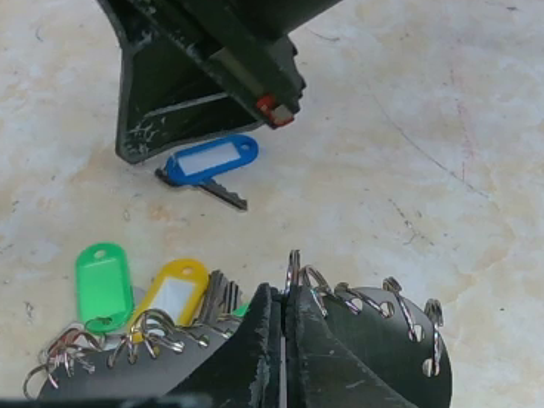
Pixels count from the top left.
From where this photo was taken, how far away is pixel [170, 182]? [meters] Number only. 0.286
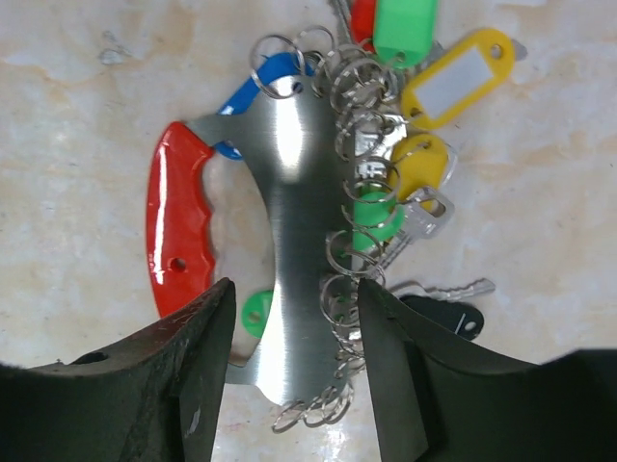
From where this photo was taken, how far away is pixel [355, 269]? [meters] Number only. 0.168
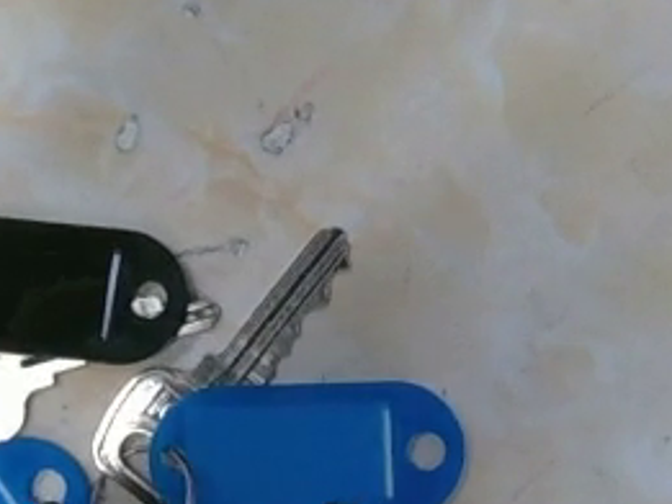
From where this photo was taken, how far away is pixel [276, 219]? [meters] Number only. 0.164
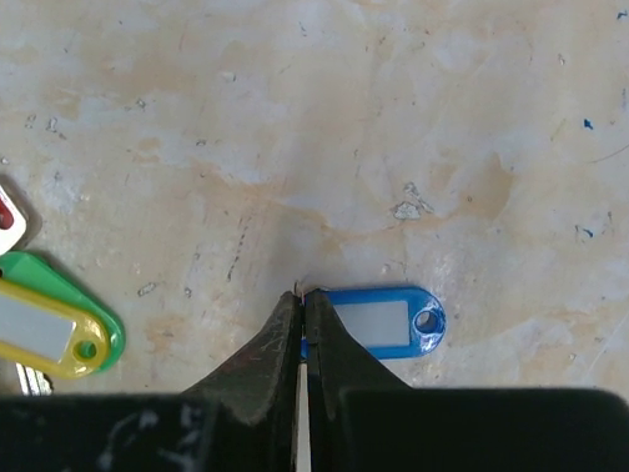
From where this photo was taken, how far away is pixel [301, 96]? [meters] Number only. 0.152
